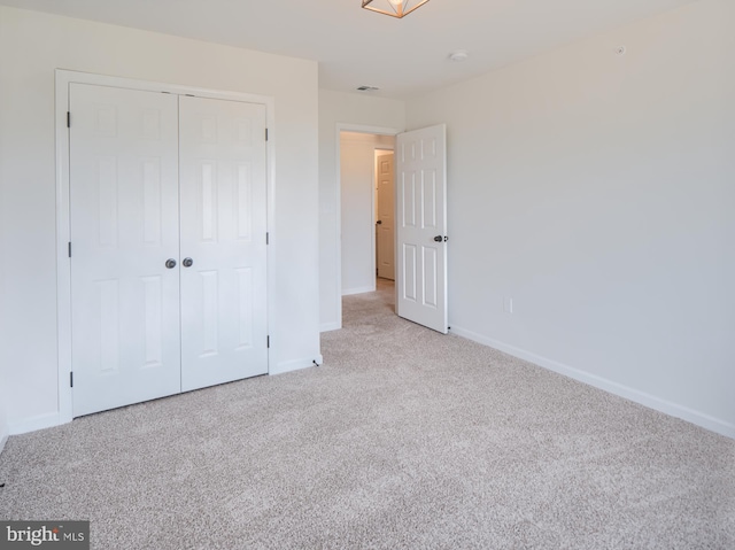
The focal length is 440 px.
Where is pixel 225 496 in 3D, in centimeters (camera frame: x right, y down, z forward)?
(-63, 98, 195)

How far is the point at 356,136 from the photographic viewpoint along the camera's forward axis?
646 centimetres

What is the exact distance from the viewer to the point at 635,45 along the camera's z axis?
9.09 feet

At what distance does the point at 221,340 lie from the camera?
10.4 ft

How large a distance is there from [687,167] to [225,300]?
121 inches

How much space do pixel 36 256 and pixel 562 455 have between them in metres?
3.11

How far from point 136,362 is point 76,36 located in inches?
79.3

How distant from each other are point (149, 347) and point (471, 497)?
220 cm

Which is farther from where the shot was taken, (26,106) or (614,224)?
(614,224)

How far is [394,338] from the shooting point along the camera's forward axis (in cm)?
436

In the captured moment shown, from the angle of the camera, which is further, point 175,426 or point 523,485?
point 175,426

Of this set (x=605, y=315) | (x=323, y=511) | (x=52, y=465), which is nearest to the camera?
(x=323, y=511)

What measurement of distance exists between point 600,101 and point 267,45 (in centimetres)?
233

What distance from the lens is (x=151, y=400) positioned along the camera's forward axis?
295 cm

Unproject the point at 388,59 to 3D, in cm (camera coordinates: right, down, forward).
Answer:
(17, -170, 347)

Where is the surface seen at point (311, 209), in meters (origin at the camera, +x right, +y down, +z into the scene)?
(-0.44, -0.52, 3.51)

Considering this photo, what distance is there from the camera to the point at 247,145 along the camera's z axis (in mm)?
3168

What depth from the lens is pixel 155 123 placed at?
2832mm

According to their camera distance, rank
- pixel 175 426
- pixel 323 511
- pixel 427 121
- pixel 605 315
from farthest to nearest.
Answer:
1. pixel 427 121
2. pixel 605 315
3. pixel 175 426
4. pixel 323 511

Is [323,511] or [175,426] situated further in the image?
[175,426]

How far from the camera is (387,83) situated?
4176 mm

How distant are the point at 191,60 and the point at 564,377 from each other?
138 inches

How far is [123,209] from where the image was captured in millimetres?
2764
